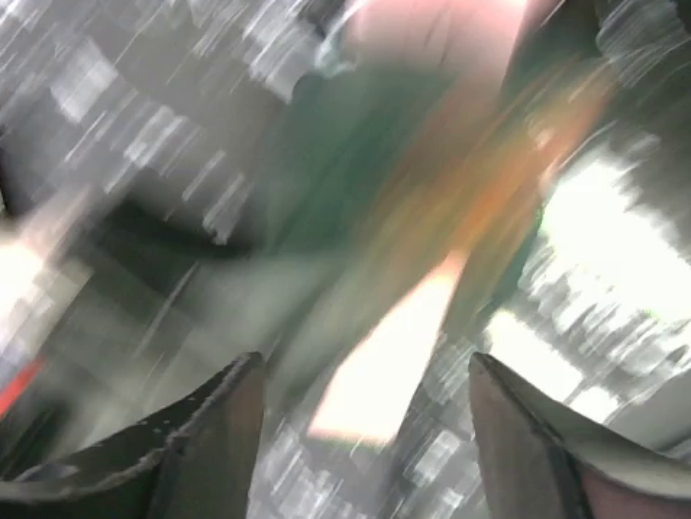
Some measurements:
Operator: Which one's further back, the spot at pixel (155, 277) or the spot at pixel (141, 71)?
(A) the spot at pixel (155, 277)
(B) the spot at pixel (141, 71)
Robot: B
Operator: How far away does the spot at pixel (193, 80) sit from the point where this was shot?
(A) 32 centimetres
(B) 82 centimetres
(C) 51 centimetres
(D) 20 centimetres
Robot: A
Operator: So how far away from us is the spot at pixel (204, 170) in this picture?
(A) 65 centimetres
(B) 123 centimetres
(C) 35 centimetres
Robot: C
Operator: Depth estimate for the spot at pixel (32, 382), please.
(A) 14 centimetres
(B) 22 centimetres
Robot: B
